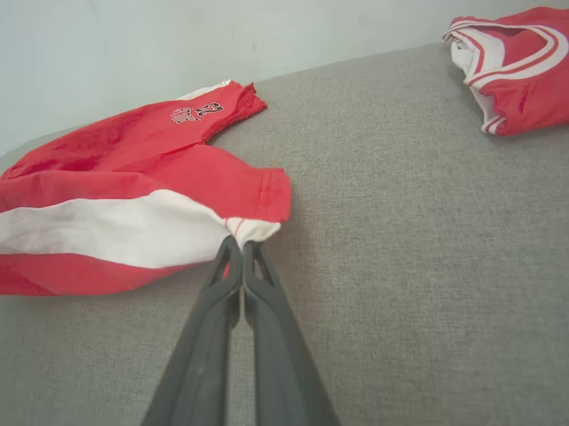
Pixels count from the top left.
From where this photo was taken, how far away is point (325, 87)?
~33.8 cm

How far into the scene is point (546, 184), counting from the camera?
~19.2 cm

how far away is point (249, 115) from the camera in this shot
~32.8 cm

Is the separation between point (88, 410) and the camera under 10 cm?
No

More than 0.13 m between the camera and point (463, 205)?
Yes

